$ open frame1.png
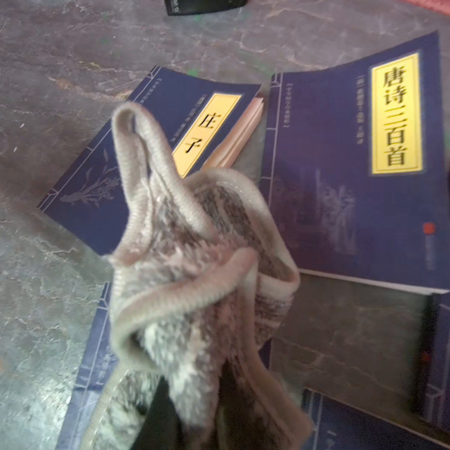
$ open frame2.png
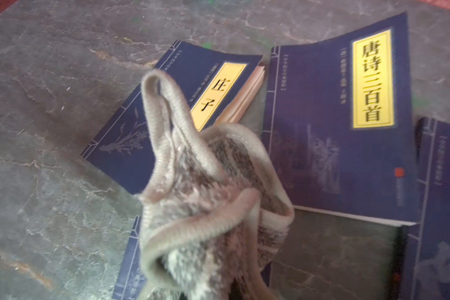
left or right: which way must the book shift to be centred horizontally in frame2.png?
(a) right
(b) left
b
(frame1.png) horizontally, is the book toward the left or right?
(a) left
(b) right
b
